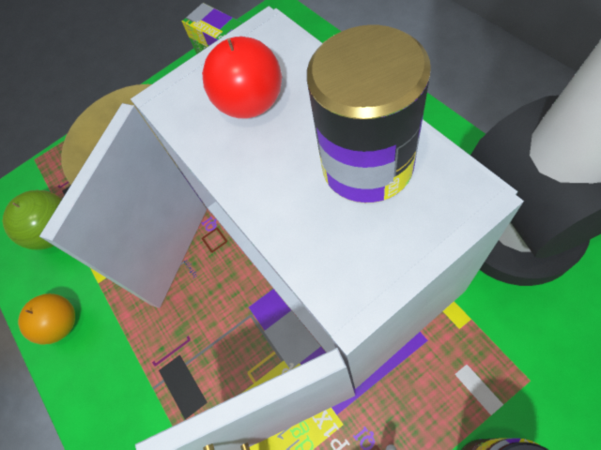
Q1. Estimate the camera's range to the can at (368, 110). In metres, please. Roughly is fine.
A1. Approx. 0.25 m.

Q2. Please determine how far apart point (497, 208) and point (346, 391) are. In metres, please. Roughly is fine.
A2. Approx. 0.22 m.

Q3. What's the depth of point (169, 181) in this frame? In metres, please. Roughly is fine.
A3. Approx. 0.52 m.

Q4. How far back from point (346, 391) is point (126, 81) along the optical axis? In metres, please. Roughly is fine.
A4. Approx. 1.31 m.

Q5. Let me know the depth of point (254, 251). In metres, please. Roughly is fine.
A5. Approx. 0.57 m.

